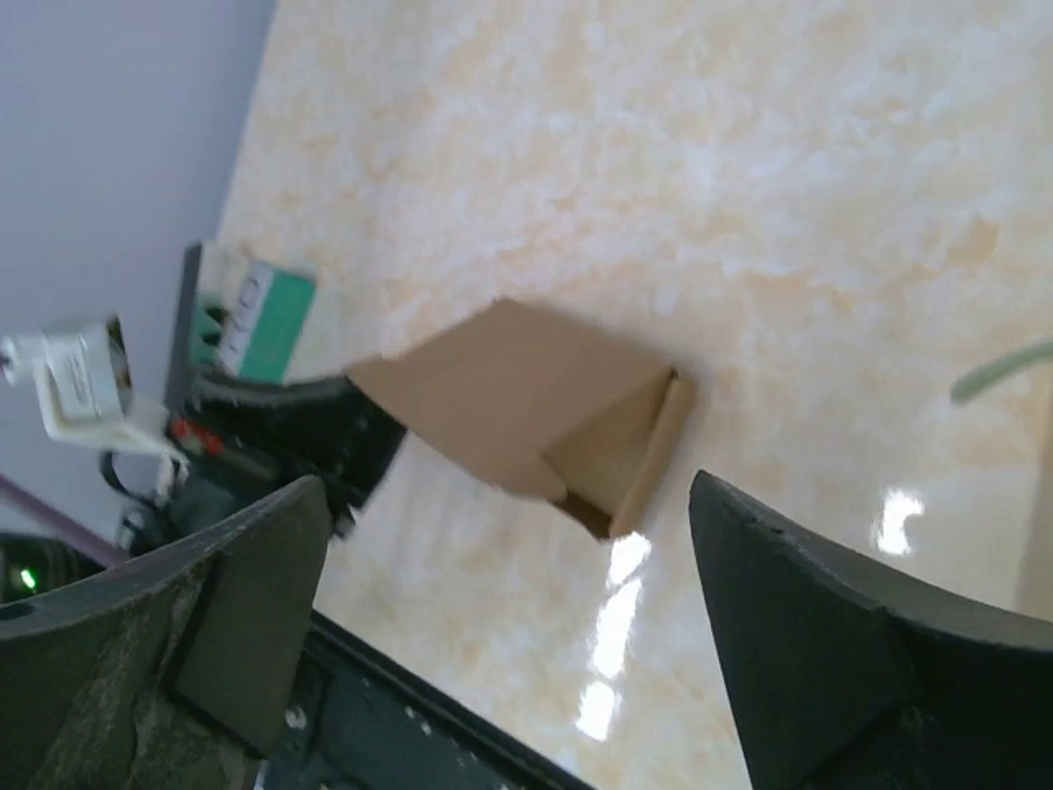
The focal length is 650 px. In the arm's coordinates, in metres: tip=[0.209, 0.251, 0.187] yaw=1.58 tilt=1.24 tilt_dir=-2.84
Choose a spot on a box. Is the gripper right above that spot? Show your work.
Box: at (561, 412)
Where the gripper would land: (765, 529)
Gap right in the picture ≈ -0.057 m
Gap up in the picture ≈ 0.047 m
Picture right, in the arm's axes = (cos(yaw), sin(yaw)) = (cos(1.58), sin(1.58)) = (-0.009, 1.000)
Picture up, in the arm's axes = (-sin(yaw), cos(yaw)) = (-1.000, -0.009)
Move = gap right × picture right + gap up × picture up = -0.057 × (-0.009, 1.000) + 0.047 × (-1.000, -0.009) = (-0.046, -0.057) m
Target = tip + move = (0.209, 0.251) + (-0.046, -0.057) = (0.163, 0.194) m
Length of the move = √((-0.046)² + (-0.057)²) = 0.073 m
Lined up (within 0.02 m)? 0.073 ≥ 0.02, so no
